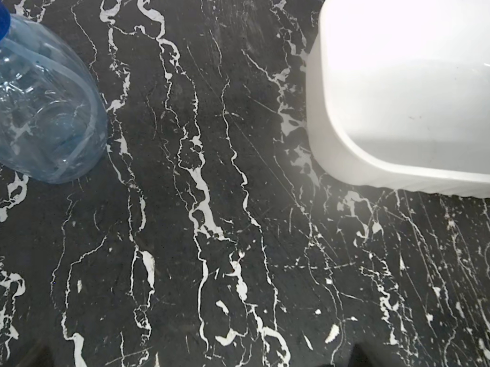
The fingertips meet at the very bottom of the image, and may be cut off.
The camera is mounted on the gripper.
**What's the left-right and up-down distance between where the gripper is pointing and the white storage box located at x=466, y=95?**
25.8cm to the right; 1.8cm up.

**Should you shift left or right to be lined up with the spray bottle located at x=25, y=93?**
Left.

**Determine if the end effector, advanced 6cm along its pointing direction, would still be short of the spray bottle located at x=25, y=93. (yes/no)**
Yes.

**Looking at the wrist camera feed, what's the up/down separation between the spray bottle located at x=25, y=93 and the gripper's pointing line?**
4.8cm up.

